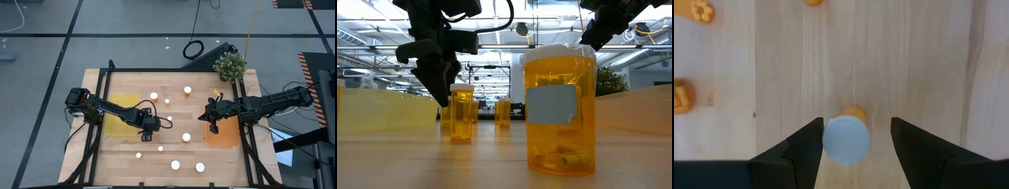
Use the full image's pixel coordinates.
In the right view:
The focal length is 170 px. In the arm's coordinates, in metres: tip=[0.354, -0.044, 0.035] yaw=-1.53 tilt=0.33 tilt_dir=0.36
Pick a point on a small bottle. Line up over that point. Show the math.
Small bottle: pixel (847, 137)
Where the gripper would land: (858, 125)
Gap right in the picture ≈ -0.006 m
Gap up in the picture ≈ -0.004 m
Picture right, in the arm's axes = (cos(yaw), sin(yaw)) = (cos(-1.53), sin(-1.53)) = (0.041, -0.999)
Picture up, in the arm's axes = (-sin(yaw), cos(yaw)) = (0.999, 0.041)
Move = gap right × picture right + gap up × picture up = -0.006 × (0.041, -0.999) + (-0.004) × (0.999, 0.041) = (-0.004, 0.006) m
Target = tip + move = (0.354, -0.044) + (-0.004, 0.006) = (0.350, -0.038) m
Length of the move = √((-0.004)² + 0.006²) = 0.007 m
Lined up to begin with (within 0.02 m)? 0.007 < 0.02, so yes
